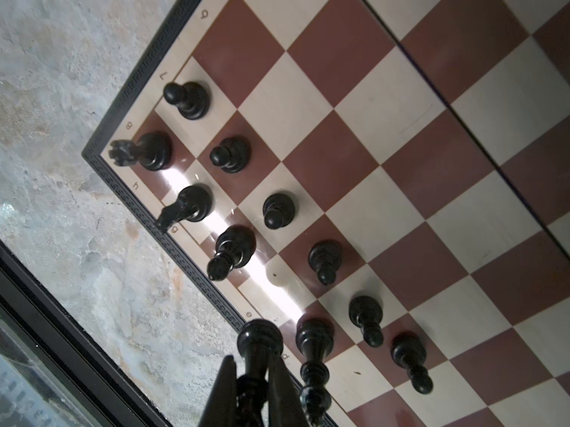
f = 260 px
If you ran np.fliplr on the photo, which side would the slim black plastic chessman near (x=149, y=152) appear on, right or left?
right

Trimming one side off the image so that the slim black plastic chessman is cut out, which side goes, the left or right?
left

